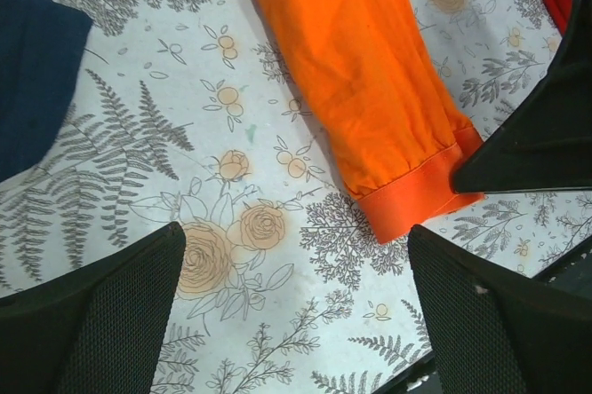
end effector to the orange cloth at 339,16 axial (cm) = 15
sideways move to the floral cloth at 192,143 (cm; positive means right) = -6
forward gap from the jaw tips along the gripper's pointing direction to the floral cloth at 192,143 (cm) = 8
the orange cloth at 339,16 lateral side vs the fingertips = right
